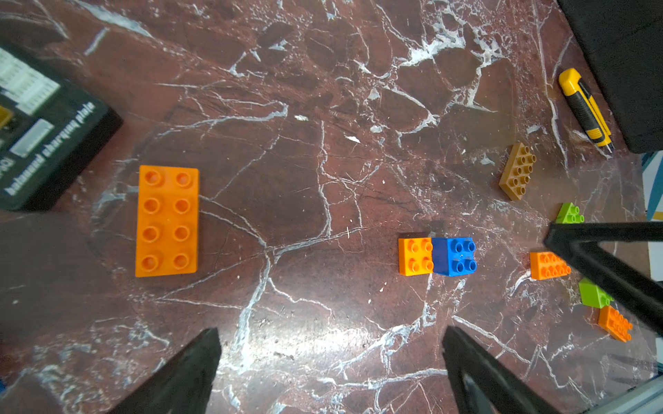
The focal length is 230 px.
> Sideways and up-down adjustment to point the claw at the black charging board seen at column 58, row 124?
left 14.3 centimetres, up 6.9 centimetres
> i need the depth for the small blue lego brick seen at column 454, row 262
20.7 centimetres
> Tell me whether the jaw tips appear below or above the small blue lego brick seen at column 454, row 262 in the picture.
below
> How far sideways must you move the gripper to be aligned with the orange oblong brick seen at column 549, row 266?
right 28.2 centimetres
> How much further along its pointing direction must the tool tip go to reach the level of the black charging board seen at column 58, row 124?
6.5 centimetres
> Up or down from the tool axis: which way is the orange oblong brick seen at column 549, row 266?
down
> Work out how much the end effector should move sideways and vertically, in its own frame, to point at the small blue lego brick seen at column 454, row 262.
right 11.2 centimetres, down 4.7 centimetres
